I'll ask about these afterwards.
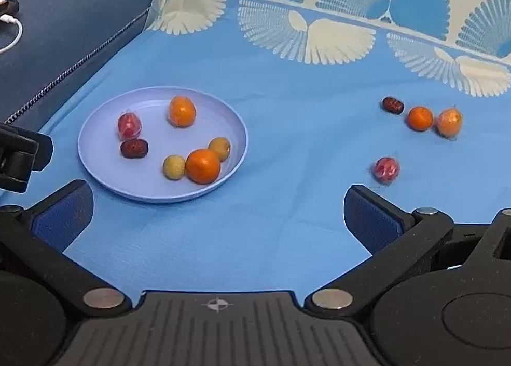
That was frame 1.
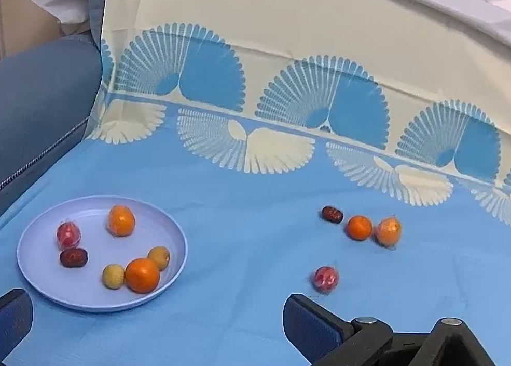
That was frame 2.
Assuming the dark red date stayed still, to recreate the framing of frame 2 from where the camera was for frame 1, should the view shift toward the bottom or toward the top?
toward the top

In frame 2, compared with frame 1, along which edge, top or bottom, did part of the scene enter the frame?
top

